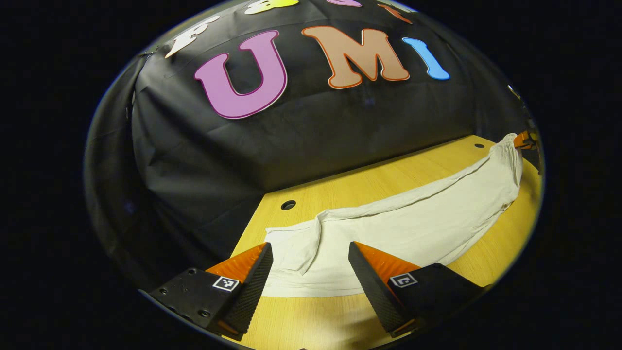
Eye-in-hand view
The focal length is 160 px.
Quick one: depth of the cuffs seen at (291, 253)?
266 mm

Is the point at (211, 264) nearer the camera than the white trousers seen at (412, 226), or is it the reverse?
the white trousers seen at (412, 226)

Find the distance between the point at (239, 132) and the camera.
421 mm

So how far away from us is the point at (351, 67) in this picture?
331 mm

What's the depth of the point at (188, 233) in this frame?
452 mm

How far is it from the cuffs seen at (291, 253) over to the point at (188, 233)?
508 mm

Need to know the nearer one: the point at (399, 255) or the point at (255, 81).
the point at (399, 255)

